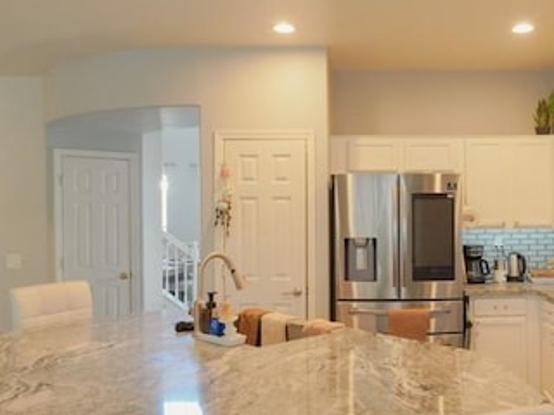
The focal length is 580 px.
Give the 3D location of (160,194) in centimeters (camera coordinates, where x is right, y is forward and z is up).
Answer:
(-120, 648, 14)

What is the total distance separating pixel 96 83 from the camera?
494cm

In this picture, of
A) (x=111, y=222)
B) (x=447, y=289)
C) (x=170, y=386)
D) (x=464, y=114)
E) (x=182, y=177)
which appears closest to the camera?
(x=170, y=386)

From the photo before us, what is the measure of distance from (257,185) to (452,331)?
1.81 m

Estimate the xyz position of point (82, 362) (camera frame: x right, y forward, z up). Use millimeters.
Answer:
(-692, 2273, -565)

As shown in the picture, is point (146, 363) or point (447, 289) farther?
point (447, 289)

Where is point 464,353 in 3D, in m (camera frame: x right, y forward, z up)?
(0.74, 2.21, -0.58)

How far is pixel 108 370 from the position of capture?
84.4 inches

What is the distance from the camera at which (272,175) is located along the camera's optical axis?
4.43m

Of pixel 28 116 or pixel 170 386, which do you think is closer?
pixel 170 386

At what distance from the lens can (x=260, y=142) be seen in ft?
14.6

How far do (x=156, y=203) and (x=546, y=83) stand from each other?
13.4ft

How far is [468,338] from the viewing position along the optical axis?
4.17 metres

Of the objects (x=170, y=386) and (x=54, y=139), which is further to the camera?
(x=54, y=139)

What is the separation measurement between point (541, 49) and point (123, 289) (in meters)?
4.48

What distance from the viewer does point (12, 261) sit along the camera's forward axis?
5719mm

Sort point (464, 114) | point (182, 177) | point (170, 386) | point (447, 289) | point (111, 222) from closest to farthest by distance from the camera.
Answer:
point (170, 386) → point (447, 289) → point (464, 114) → point (111, 222) → point (182, 177)

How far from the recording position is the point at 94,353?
2.41m

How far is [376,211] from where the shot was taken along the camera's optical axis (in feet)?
13.7

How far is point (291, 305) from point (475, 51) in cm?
238

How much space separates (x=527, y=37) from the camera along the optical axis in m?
3.91

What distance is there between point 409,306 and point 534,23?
2.12 m

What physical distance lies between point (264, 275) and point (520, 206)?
2124mm
